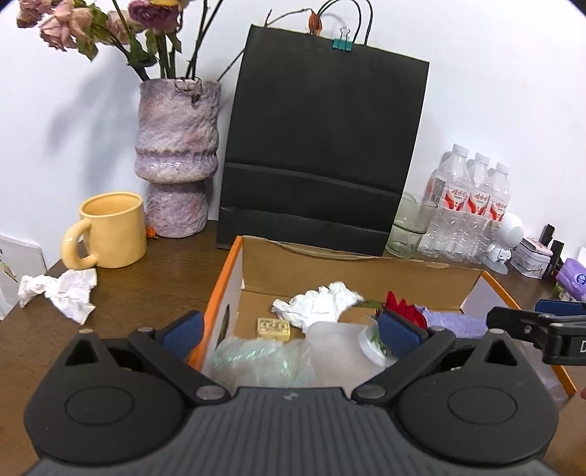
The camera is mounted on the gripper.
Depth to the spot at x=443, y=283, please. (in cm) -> Roughly 31.1 cm from the viewpoint.
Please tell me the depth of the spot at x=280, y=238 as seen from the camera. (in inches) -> 15.4 in or so.
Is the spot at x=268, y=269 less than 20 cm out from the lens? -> No
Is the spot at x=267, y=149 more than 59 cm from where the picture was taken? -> No
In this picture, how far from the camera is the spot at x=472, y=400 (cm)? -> Its depth is about 4.7 cm.
